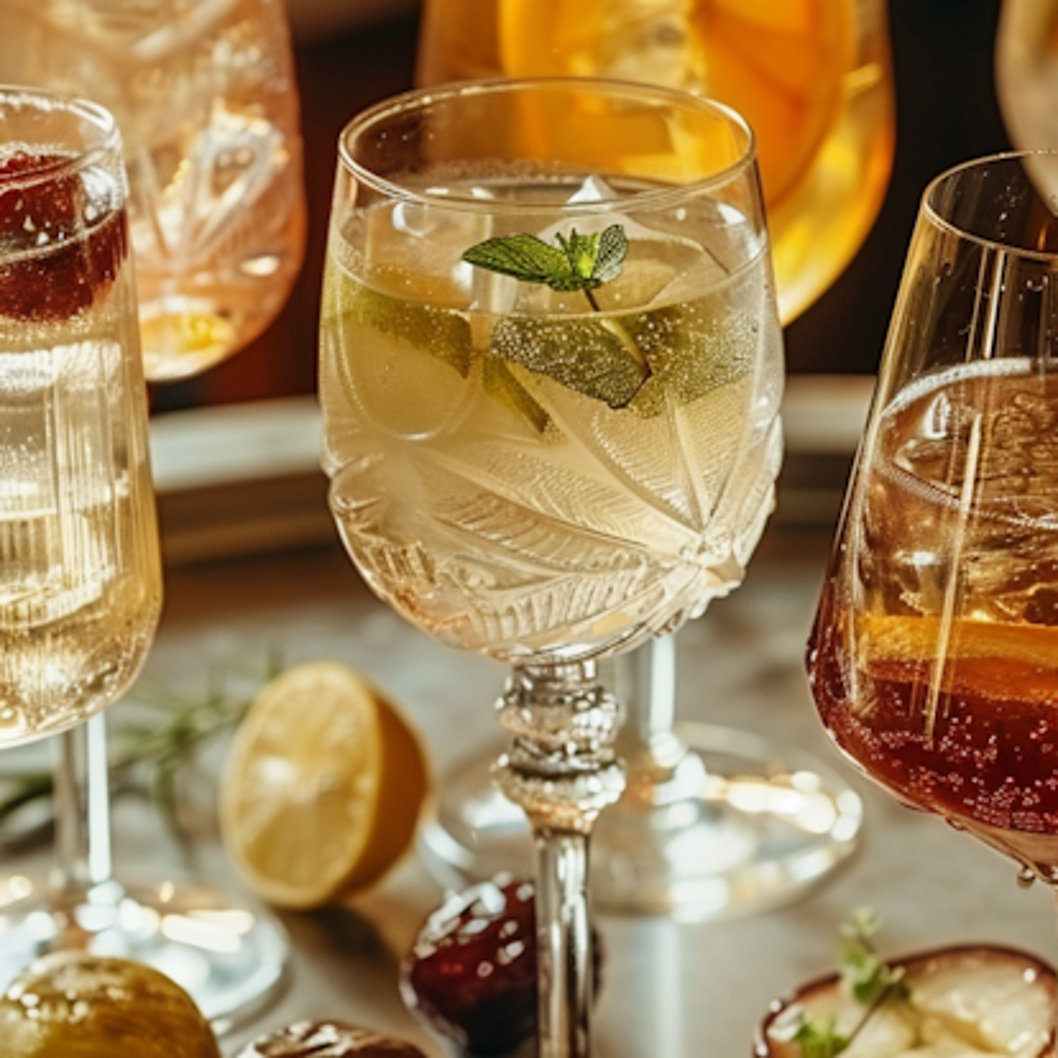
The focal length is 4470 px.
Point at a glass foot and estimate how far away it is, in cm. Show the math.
Pixel: (673, 842)
Endpoints: (422, 842), (857, 821)
Size in the image = sqrt((857 - 422)^2 + (842 - 821)^2) = 436 px
Physical size: about 7.3 cm
Distance = focal length * physical size / size in the image = 4470 * 7.3 / 436 = 74.8 cm
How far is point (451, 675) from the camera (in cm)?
77.6
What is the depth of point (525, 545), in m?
0.61
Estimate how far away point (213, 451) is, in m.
0.83
